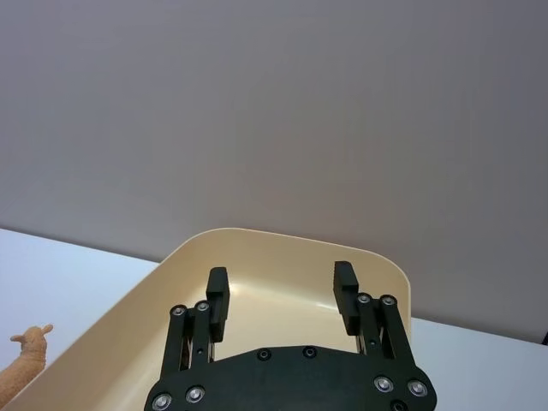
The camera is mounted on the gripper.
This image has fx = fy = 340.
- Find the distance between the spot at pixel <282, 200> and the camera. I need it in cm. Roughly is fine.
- 36 centimeters
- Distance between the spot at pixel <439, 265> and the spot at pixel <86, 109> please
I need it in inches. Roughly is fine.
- 17 inches
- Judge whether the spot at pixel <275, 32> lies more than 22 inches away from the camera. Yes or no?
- no
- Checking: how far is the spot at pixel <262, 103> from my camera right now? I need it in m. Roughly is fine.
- 0.31 meters
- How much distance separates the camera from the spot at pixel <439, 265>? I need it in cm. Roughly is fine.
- 33 centimeters
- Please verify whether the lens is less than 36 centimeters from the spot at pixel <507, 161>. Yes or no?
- yes
